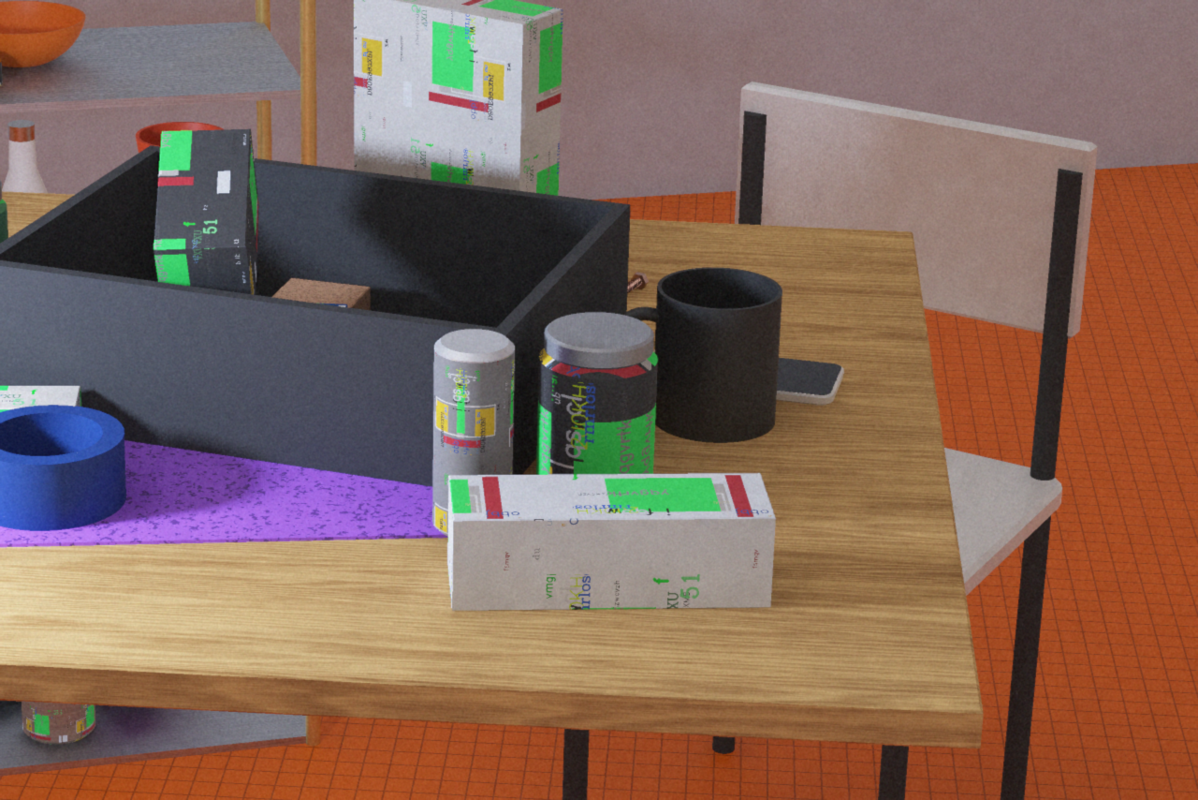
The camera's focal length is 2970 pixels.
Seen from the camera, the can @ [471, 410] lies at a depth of 6ft.
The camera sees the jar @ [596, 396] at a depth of 7ft.
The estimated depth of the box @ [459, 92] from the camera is 8ft.
